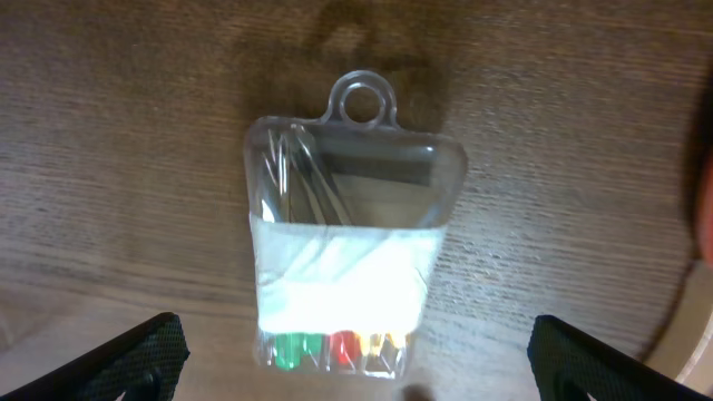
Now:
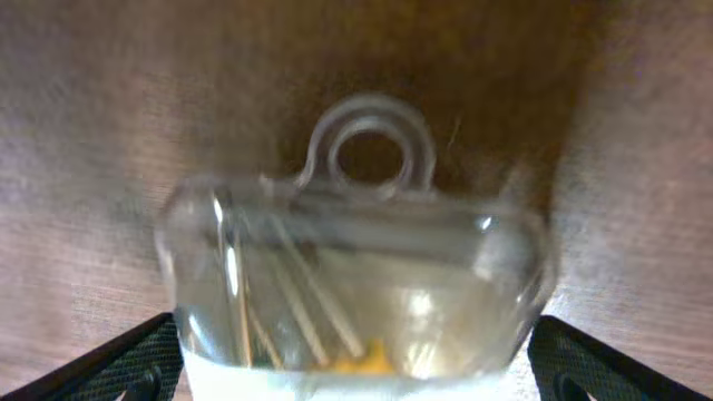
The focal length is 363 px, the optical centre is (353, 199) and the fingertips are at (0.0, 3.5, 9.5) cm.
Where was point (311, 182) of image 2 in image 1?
[329, 120]
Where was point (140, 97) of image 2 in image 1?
[219, 77]
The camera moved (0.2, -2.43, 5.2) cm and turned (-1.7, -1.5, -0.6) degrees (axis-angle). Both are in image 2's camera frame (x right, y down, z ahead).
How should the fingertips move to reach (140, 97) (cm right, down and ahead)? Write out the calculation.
Match in image 1: (219, 77)
Lens distortion: small
With the camera's turn undone = (219, 77) rotated by (1.7, 1.5, 0.6) degrees = (230, 65)
Parallax in x = 230 - 140 = 90 px
Pixels from centre = 230 - 353 = -123 px
Depth = (focal length * move right - pixels from centre * move ahead) / parallax = (363 * 0.2 - (-123) * 5.2) / 90 = (72.6 - (-639.6)) / 90 = 712.2 / 90 = 7.9 cm
Right of the camera = (x - centre x) * depth / focal length = (140 - 353) * 7.9 / 363 = -4.6 cm
Down from the camera = (y - centre y) * depth / focal length = (97 - 199) * 7.9 / 363 = -2.2 cm
Offset = (right, down, depth) - fingertips = (-4.6, -2.2, 7.9) - (0.0, 3.5, 9.5) = (-4.6, -5.7, -1.6) cm
Would closing now pinch that exact spot? no
